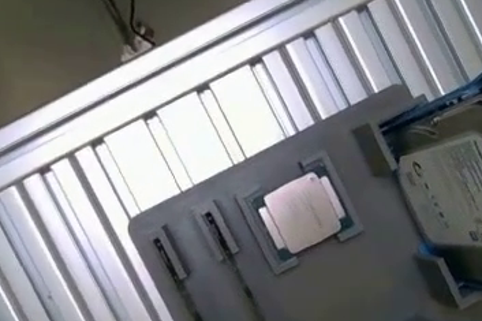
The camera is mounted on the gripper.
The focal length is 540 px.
direction to move the ram to reach the grey parts holder located at [355, 288], left or right: right
Vertical direction in the photo, the ram to the square silver processor: up.
The square silver processor is the target; the vertical direction the grey parts holder located at [355, 288] needs to travel in the image is up.
